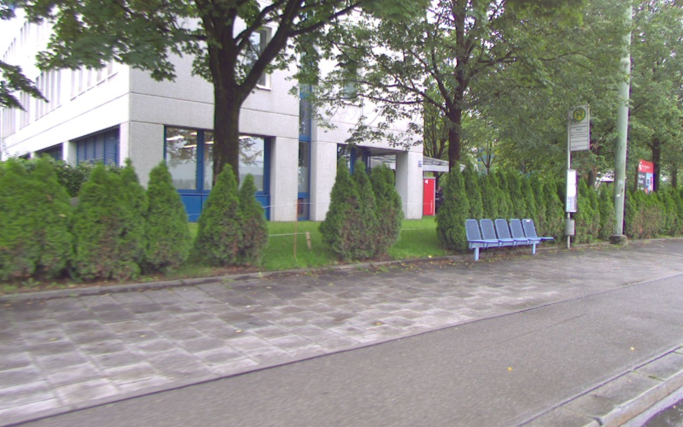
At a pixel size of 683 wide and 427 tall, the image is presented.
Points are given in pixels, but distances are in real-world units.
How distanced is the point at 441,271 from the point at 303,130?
11258mm

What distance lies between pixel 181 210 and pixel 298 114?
11.8 m

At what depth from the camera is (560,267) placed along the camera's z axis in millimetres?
9926

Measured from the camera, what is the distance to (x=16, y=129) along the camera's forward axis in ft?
97.6

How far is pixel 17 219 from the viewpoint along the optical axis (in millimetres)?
5494

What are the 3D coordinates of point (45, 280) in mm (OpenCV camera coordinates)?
(-3438, 744, 5896)

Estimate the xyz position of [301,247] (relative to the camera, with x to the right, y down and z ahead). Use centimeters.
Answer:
(-69, 56, 886)

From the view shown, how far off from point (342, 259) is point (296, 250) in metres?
0.76

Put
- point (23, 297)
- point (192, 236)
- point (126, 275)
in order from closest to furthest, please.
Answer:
point (23, 297) < point (126, 275) < point (192, 236)

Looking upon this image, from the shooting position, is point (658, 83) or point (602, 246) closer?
point (602, 246)

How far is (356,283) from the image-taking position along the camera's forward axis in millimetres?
7391

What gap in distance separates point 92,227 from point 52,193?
560 mm

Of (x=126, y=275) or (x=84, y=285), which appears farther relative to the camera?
(x=126, y=275)

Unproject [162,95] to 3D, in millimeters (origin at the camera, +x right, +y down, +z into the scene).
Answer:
(-5303, -3347, 15009)

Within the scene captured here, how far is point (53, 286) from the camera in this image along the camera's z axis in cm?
574

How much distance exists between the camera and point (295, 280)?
23.8 feet

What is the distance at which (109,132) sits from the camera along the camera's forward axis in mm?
16861

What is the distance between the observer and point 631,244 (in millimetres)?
14424

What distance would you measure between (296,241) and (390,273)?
7.22ft

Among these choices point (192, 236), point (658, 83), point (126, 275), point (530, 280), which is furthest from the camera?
point (658, 83)

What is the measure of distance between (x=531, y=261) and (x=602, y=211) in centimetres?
571

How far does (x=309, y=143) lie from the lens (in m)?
19.1

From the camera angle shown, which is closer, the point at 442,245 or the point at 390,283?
the point at 390,283
